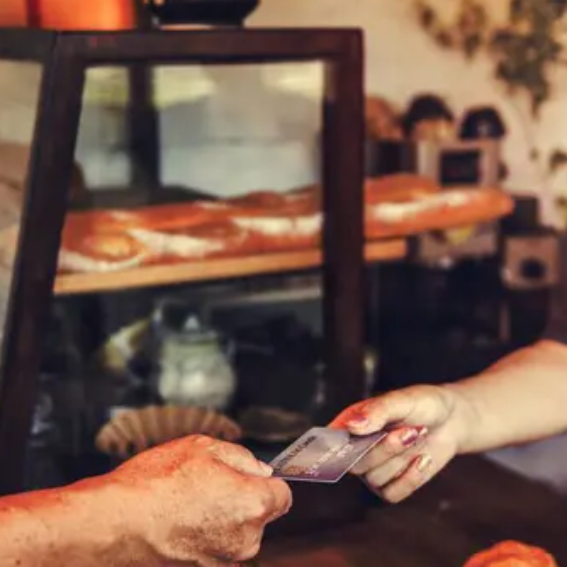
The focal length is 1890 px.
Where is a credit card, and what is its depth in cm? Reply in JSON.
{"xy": [323, 455], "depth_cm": 126.5}
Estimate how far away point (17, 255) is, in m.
1.532
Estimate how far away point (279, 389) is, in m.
1.774
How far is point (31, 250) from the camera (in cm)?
152.5
